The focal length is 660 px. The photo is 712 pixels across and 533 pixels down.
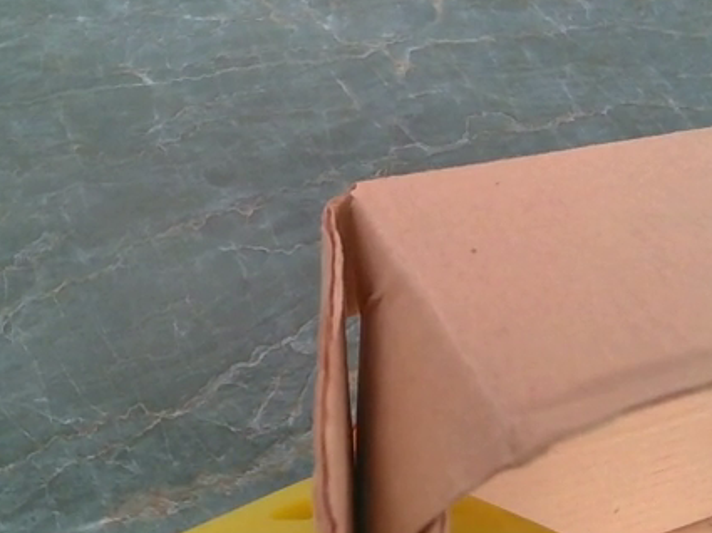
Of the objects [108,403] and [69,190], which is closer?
[108,403]

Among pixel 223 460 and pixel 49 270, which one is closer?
pixel 223 460

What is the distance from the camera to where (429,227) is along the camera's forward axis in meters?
0.073

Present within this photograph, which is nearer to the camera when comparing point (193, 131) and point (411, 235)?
point (411, 235)

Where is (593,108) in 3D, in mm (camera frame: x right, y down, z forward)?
(137, -91, 378)

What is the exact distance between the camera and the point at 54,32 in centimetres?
33.8

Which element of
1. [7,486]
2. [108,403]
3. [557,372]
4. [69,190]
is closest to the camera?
[557,372]

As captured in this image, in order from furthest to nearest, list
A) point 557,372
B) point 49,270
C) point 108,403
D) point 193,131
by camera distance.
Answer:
1. point 193,131
2. point 49,270
3. point 108,403
4. point 557,372

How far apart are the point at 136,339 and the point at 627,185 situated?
0.216 meters

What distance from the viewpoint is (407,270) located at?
2.64 inches

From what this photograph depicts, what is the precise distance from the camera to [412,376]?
65 mm

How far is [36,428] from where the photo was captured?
233 mm

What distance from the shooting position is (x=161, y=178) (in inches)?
11.80

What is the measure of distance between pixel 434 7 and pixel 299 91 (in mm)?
118

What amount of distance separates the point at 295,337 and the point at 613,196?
7.93 inches

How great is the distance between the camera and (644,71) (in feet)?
1.329

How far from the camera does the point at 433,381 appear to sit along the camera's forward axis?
0.200 ft

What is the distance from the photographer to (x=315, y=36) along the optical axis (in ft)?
1.214

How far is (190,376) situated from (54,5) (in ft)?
0.741

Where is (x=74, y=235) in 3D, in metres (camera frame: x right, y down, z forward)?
(-0.118, -0.013, 0.277)

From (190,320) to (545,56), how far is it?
26.8 cm

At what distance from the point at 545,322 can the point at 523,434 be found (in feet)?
0.043

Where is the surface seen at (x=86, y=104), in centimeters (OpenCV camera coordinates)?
(-12.9, -7.8, 31.5)
